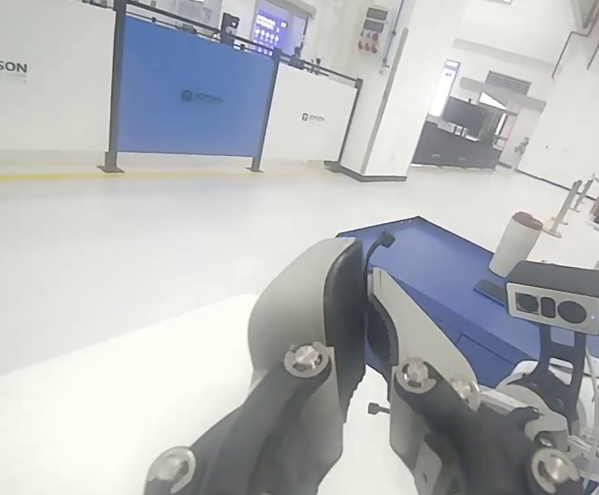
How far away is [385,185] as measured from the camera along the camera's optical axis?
4.81m

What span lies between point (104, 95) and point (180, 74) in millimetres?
576

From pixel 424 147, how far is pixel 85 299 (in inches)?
201.91

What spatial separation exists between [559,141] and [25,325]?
7.15m

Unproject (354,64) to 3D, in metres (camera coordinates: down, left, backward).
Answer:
(-2.069, -0.621, -4.459)

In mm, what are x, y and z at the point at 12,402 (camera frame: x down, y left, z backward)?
(181, 335, -481)

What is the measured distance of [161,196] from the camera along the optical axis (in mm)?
2957

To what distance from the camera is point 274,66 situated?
145.72 inches

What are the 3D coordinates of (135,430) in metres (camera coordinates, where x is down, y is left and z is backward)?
(0.219, 0.197, -0.479)

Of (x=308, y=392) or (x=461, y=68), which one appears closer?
(x=308, y=392)

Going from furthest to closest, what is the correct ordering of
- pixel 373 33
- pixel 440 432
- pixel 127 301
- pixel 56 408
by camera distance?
1. pixel 373 33
2. pixel 127 301
3. pixel 56 408
4. pixel 440 432

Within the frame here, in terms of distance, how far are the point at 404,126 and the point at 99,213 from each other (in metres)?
3.46

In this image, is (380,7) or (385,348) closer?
(385,348)

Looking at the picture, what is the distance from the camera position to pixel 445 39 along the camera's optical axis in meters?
4.30

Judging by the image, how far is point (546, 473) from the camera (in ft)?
0.20

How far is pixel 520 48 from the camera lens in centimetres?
572.8

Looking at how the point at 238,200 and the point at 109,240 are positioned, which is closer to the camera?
the point at 109,240

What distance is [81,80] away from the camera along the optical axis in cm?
274.8

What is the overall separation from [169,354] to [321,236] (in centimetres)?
239.2

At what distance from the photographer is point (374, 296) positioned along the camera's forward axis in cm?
11.3

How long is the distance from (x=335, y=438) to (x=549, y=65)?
7.39 metres

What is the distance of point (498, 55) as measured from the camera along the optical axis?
5.87 m

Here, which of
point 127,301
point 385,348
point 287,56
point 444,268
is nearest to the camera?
point 385,348
